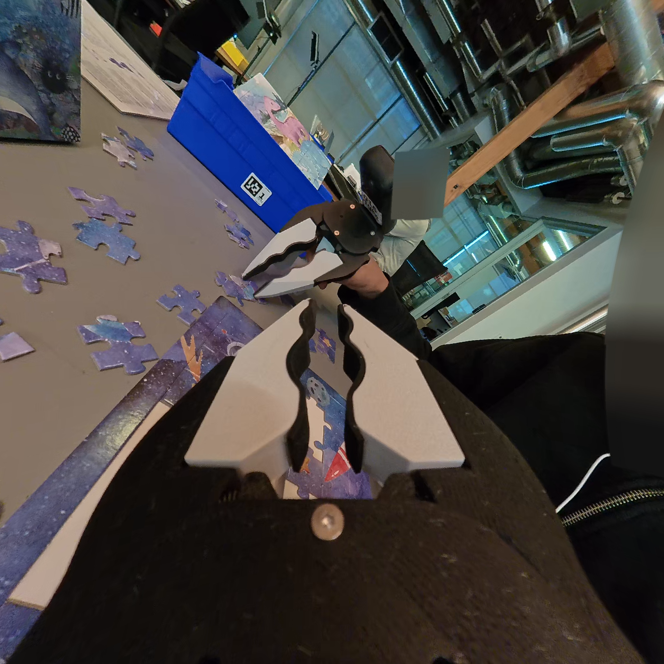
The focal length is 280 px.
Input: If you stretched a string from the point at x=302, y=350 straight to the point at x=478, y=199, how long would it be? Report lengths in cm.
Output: 592.0 cm
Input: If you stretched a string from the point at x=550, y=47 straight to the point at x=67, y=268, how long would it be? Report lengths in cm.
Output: 342.1 cm
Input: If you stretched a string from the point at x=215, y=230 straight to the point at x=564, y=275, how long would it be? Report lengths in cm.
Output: 331.4 cm
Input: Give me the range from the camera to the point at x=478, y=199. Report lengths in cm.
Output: 488.9 cm
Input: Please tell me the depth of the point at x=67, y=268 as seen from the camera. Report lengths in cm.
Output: 15.6 cm
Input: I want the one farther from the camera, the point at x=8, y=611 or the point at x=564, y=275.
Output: the point at x=564, y=275
